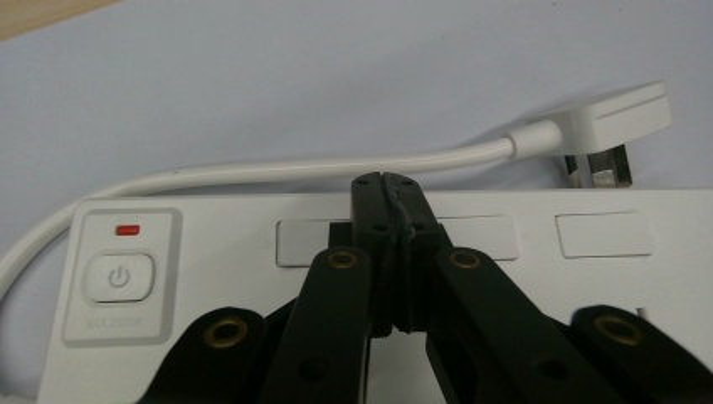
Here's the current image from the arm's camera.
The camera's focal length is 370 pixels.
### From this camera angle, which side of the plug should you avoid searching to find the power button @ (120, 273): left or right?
right

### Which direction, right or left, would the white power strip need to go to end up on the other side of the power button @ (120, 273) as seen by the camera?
left

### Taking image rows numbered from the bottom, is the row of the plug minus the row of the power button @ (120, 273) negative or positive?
positive

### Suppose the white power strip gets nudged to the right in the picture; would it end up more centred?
no

